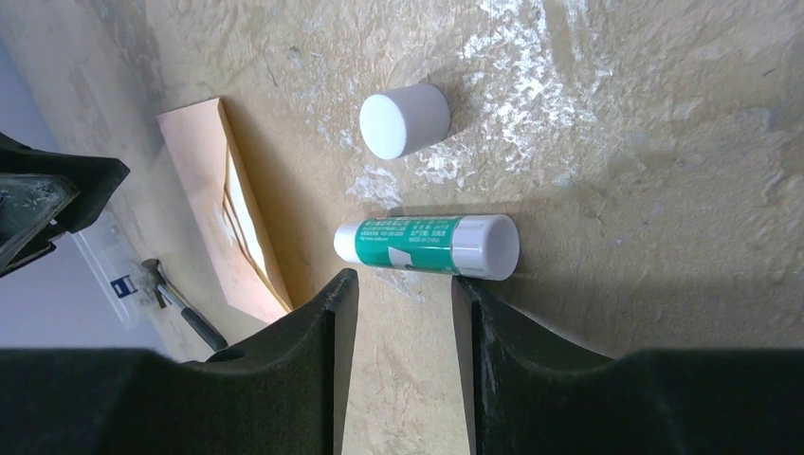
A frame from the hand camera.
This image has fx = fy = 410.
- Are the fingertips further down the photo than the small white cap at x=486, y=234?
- yes
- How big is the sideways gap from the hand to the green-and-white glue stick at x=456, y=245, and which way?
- right 0.6 inches
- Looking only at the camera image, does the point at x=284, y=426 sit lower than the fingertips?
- yes
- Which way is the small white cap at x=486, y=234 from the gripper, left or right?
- right
